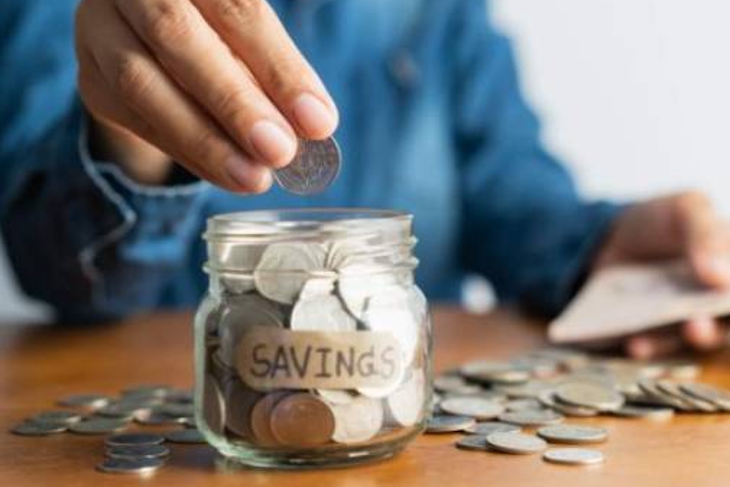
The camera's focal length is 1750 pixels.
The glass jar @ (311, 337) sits 0.586m from the camera.
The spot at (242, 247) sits 0.609m from the camera.
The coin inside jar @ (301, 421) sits 0.589m from the camera.
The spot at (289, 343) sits 0.585m from the camera.
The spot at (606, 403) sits 0.698m from the camera.
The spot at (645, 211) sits 1.009m from the camera.
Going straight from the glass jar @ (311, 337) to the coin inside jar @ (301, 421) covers 0.029m.
